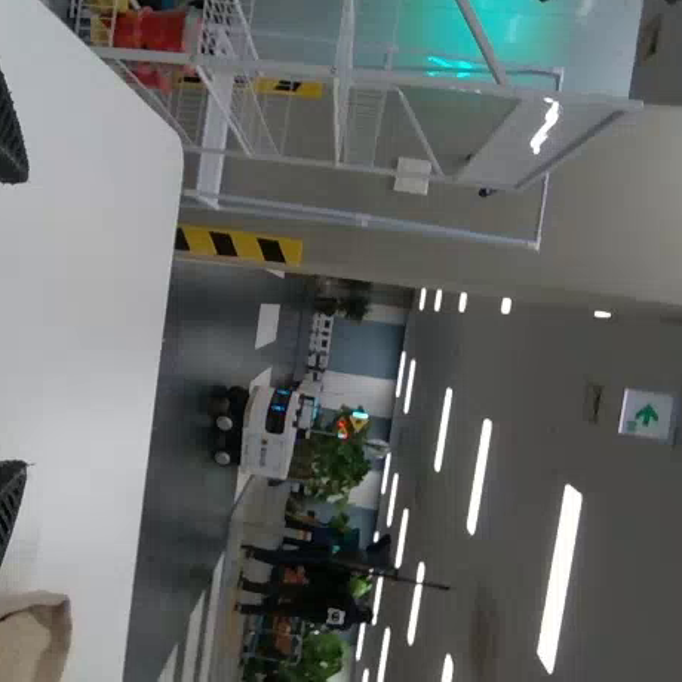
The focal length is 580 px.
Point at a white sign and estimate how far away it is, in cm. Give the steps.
Pixel: (647, 415)
Edges: (621, 410), (672, 418)
Size in the image = √((672 - 621)² + (418 - 410)²) = 52 px
Actual size ≈ 24.6 cm
Depth = focal length · actual size / size in the image = 580 · 24.6 / 52 = 274.4 cm
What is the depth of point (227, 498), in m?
6.289
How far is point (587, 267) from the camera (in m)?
2.018
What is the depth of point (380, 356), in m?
11.080
